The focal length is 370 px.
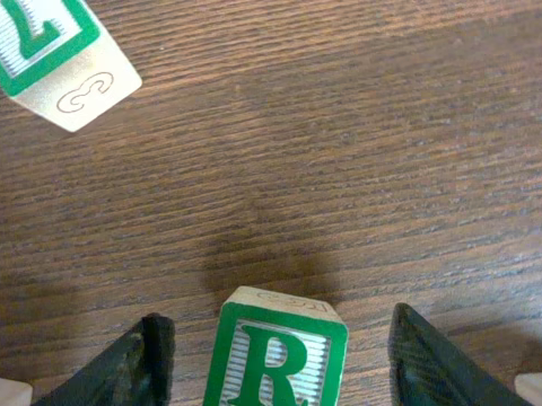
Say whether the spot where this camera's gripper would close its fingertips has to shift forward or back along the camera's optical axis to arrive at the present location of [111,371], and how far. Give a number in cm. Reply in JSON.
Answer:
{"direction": "back", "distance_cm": 2.6}

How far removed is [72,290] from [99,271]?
0.038 feet

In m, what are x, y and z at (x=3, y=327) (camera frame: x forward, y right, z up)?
(0.128, -0.094, -0.044)

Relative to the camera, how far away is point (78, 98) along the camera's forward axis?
121 millimetres

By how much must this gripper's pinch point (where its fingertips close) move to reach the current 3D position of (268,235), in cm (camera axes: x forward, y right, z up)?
(3.3, 0.1, 2.3)

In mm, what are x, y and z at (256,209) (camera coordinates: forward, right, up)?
(129, -5, -2)

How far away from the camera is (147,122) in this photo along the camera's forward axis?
135mm

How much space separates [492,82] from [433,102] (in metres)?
0.02

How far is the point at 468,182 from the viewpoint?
0.417 feet

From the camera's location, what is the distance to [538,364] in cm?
11.9

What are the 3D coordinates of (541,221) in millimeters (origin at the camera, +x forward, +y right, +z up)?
(124, 92, -6)

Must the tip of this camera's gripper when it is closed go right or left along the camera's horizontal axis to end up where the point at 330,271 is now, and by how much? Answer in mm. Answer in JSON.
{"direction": "right", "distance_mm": 22}

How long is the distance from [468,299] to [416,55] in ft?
0.29

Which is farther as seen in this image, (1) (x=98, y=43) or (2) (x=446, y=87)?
(2) (x=446, y=87)

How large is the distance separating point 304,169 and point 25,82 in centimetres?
9.0

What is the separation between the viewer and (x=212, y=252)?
12.8cm

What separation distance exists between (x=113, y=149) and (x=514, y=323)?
15.2 cm

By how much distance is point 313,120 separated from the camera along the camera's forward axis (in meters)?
0.13

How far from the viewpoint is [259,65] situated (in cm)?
13.6

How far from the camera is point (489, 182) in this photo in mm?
127

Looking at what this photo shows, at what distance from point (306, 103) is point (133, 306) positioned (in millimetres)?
94

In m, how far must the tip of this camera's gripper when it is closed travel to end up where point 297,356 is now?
0.01

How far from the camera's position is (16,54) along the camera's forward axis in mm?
107

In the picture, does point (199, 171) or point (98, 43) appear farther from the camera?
point (199, 171)
